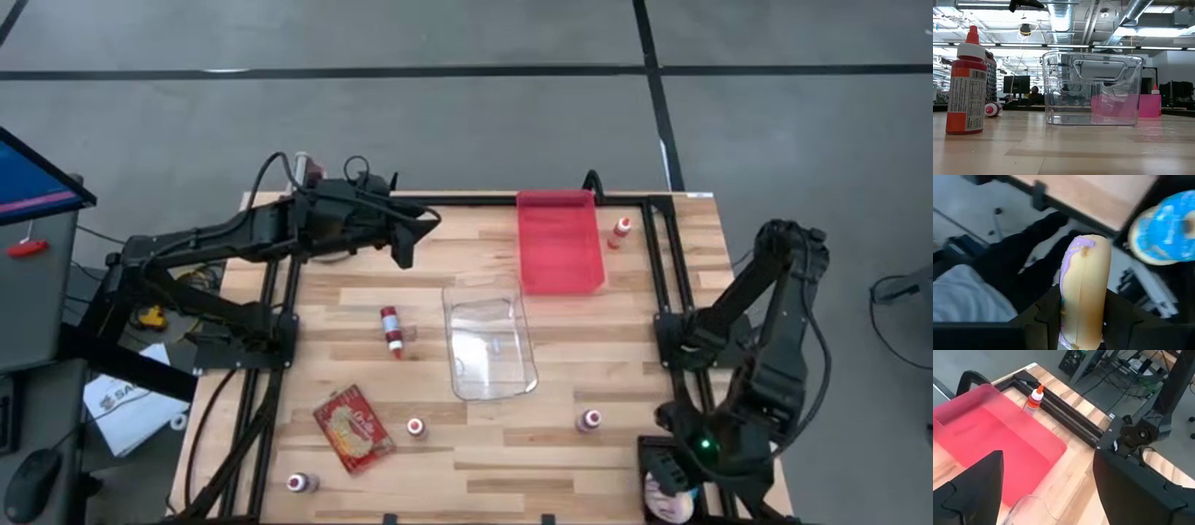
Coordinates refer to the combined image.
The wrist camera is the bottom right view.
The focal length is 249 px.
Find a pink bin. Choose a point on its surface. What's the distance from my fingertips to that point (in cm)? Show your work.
Where the fingertips would meet: pixel (1052, 460), depth ≈ 11.0 cm
Pink bin: pixel (998, 431), depth ≈ 60.8 cm
Ahead = object depth - fingertip depth = 60.8 - 11.0 = 49.8 cm
Right of the fingertips ≈ -8.6 cm
Down from the fingertips ≈ 1.5 cm
Total distance = √(ahead² + right² + down²) = √(49.8² + (-8.6)² + 1.5²) = 50.6 cm
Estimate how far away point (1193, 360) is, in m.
0.51
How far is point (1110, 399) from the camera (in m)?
2.51
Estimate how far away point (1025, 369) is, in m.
0.82
